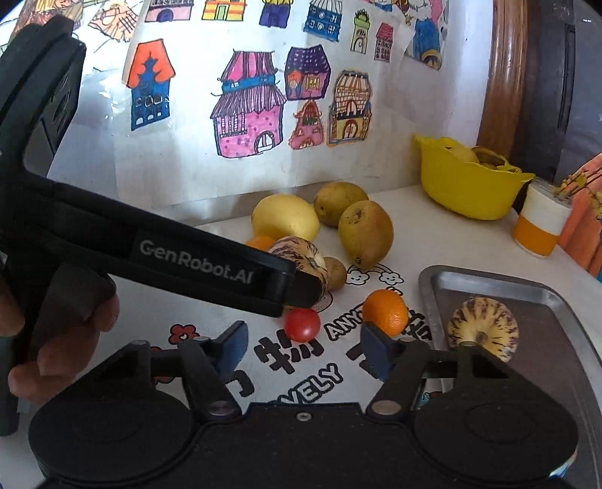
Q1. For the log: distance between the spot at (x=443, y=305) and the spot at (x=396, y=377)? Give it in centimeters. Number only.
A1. 18.1

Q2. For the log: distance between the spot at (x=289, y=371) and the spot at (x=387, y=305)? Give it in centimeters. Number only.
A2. 7.6

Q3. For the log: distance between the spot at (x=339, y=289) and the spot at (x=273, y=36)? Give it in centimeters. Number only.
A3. 24.8

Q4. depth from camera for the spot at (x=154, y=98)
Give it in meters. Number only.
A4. 0.183

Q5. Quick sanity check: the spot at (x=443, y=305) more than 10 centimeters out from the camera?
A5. Yes

